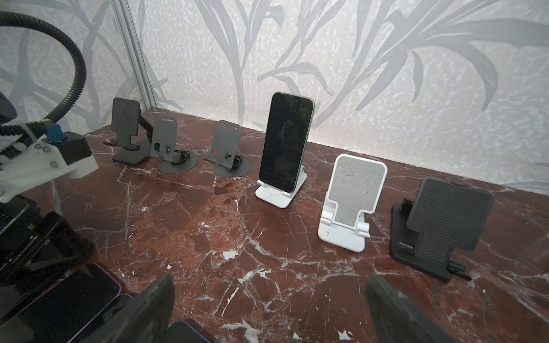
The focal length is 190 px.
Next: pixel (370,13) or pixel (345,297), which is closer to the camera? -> pixel (345,297)
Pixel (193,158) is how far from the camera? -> ~45.0 centimeters
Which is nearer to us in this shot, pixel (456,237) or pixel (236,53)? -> pixel (456,237)
